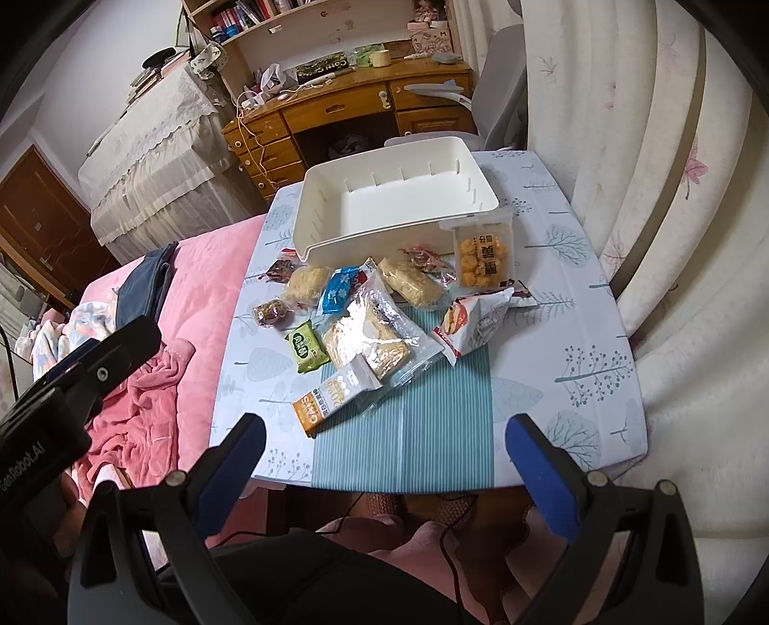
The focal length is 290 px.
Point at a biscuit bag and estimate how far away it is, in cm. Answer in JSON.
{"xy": [481, 257], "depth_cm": 37.4}
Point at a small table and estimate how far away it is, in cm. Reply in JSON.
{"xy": [577, 366], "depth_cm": 33.6}
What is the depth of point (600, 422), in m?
0.294
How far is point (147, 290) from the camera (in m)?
0.796
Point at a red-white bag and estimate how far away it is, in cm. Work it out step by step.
Pixel: (474, 320)
Endpoints: (438, 343), (514, 293)
Apparent span = sqrt((514 - 438)^2 + (343 - 293)^2) = 91 px
Real span: about 11.3 cm
Depth = focal length * real span / apparent span = 290 * 11.3 / 91 = 36.0 cm
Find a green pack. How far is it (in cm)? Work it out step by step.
Pixel: (306, 346)
Endpoints: (292, 355), (320, 341)
Apparent span = sqrt((320 - 292)^2 + (355 - 341)^2) = 31 px
Real span: about 4.7 cm
Depth = focal length * real span / apparent span = 290 * 4.7 / 31 = 44.0 cm
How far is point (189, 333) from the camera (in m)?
0.716
